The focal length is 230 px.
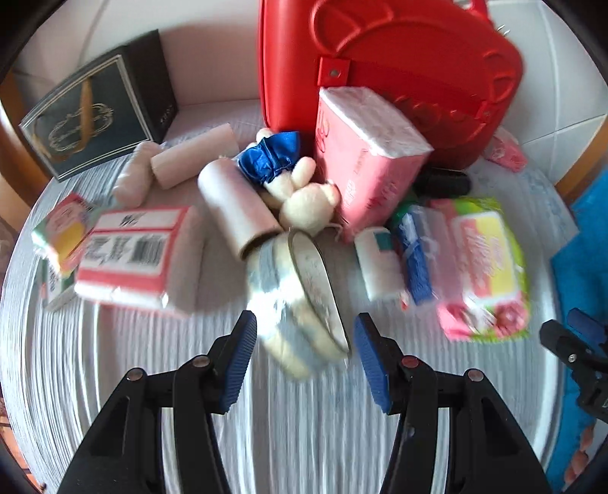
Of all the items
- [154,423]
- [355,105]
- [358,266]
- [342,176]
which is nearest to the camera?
[154,423]

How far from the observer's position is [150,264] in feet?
0.457

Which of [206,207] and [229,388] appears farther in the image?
[206,207]

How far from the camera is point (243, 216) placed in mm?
176

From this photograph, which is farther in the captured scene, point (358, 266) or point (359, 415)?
point (358, 266)

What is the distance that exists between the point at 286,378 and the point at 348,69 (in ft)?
0.794

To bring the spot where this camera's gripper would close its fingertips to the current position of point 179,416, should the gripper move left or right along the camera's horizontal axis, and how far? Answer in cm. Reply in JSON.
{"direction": "left", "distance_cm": 3.5}

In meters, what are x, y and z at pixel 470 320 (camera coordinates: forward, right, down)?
(0.155, 0.142, 0.055)

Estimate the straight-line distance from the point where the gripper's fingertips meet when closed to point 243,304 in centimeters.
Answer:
7.3

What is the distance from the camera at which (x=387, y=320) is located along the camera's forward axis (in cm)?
18.6

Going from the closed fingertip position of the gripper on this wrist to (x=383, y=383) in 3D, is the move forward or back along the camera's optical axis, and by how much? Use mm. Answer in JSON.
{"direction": "back", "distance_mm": 62}

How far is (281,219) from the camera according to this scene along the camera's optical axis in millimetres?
191

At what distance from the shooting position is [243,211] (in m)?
0.178

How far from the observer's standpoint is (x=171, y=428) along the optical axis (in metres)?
0.131

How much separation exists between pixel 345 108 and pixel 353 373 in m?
0.194

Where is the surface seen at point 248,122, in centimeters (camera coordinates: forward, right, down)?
(28.8, -7.8, -19.2)

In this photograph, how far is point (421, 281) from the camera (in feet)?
0.523

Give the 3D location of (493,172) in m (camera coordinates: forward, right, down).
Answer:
(0.296, 0.344, -0.151)

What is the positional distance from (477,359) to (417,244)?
5.59 inches

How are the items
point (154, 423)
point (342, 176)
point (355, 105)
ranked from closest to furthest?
1. point (154, 423)
2. point (355, 105)
3. point (342, 176)

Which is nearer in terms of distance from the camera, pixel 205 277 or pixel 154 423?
pixel 154 423

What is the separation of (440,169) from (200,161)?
28.3 centimetres

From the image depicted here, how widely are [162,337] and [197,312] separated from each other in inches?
1.63

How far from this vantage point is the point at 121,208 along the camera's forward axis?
8.11 inches

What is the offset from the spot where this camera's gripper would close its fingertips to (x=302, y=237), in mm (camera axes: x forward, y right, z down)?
(39, 0, -48)

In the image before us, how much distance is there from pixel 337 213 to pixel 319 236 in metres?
0.030

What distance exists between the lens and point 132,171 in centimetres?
19.5
